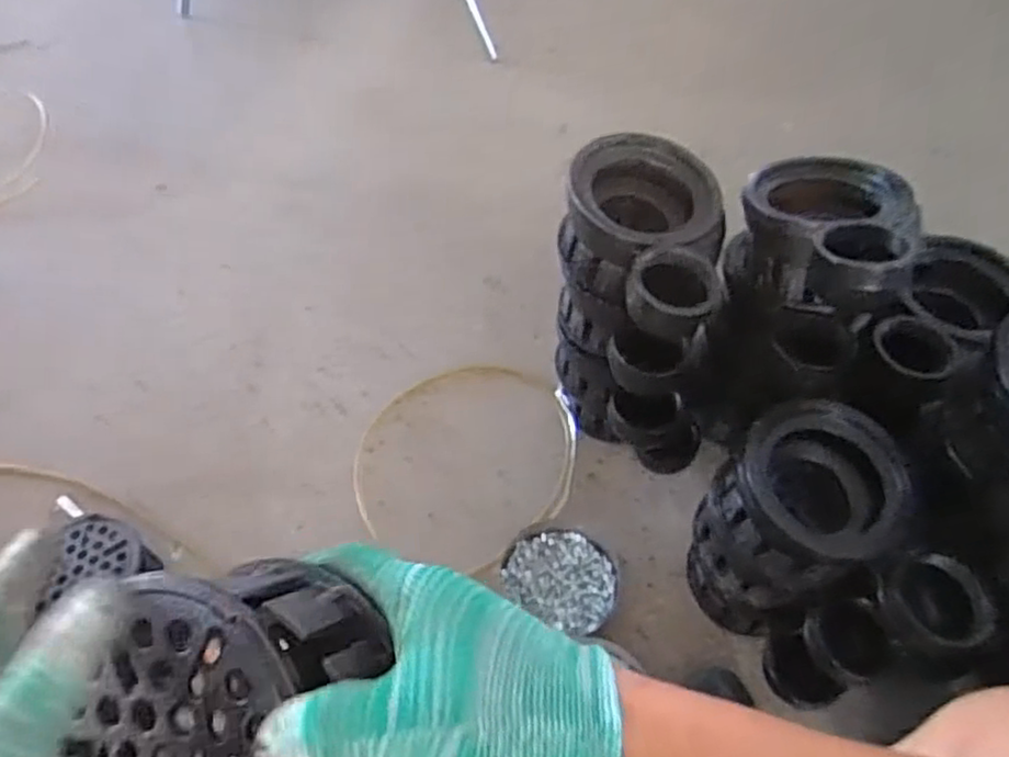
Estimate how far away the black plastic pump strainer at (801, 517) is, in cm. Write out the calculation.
Edge pixels: (690, 590), (894, 439)
Physical size ≈ 25.1 cm
Apparent size = √((894 − 690)² + (590 − 439)²) = 254 px
Focal length ≈ 740 px
Distance = focal length × physical size / apparent size = 740 × 25.1 / 254 = 73.1 cm
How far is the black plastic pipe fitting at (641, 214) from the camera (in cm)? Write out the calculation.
Edge pixels: (609, 134), (609, 333)
Physical size ≈ 19.1 cm
Apparent size = 333 − 134 = 199 px
Distance = focal length × physical size / apparent size = 740 × 19.1 / 199 = 71.0 cm
